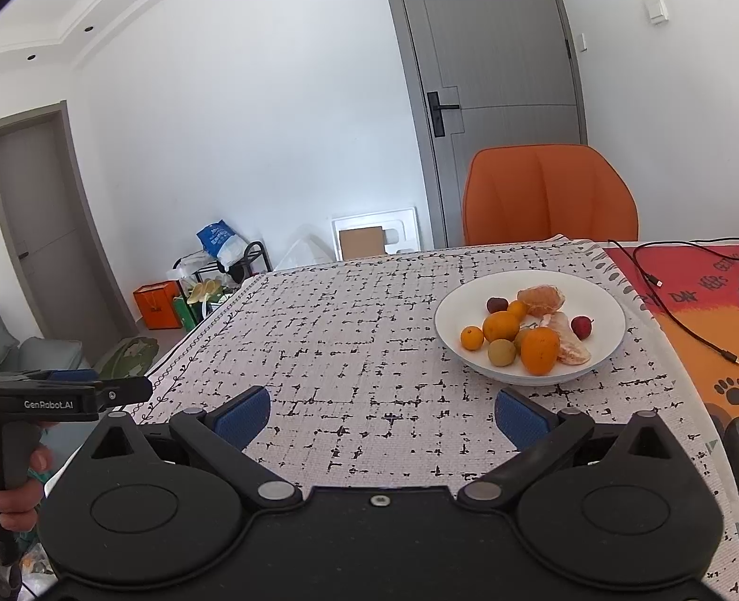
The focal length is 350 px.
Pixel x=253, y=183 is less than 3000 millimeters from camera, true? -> yes
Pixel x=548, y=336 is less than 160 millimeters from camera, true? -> no
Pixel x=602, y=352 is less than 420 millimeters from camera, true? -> yes
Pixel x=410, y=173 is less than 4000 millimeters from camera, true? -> yes
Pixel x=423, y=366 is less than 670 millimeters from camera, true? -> yes
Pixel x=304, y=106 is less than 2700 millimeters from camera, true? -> yes
